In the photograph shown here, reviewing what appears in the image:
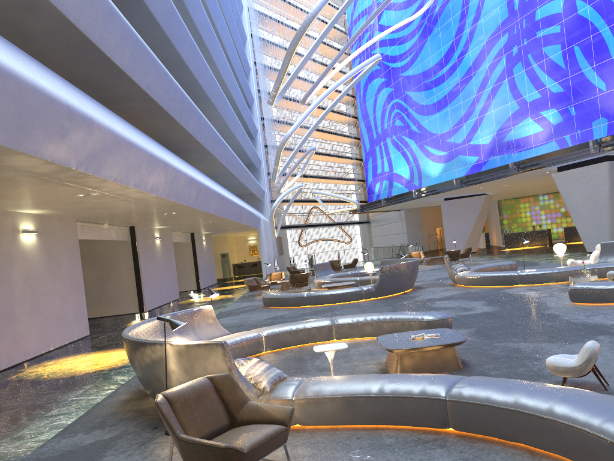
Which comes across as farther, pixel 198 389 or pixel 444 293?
pixel 444 293

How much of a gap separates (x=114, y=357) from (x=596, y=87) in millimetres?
22090

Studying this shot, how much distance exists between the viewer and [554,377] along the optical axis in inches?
244

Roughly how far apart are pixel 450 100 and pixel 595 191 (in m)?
12.4

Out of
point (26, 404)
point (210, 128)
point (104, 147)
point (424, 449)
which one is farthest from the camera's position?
point (210, 128)

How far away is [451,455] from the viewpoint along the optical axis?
438 centimetres

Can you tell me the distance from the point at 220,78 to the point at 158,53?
11539 millimetres

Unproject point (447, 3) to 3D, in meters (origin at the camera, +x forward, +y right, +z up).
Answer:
(32.27, 8.54, 14.85)

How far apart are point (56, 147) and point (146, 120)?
11.1m

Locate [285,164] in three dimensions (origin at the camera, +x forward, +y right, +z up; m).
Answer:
(33.92, -1.36, 5.39)

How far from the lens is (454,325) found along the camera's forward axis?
10.2 m

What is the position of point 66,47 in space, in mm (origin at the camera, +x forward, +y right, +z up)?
(11527, -5222, 4354)

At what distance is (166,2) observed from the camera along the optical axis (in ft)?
49.1

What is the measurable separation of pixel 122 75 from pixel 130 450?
10871 mm

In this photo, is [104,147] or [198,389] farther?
[104,147]

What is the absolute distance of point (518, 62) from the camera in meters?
27.0

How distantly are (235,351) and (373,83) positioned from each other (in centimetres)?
3779

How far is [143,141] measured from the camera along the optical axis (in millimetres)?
11397

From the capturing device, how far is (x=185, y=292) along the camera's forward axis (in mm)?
31250

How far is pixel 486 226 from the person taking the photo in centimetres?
6124

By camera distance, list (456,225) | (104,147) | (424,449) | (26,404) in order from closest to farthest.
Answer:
1. (424,449)
2. (26,404)
3. (104,147)
4. (456,225)

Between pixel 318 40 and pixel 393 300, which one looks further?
pixel 318 40

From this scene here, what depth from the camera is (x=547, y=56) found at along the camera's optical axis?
82.7 ft
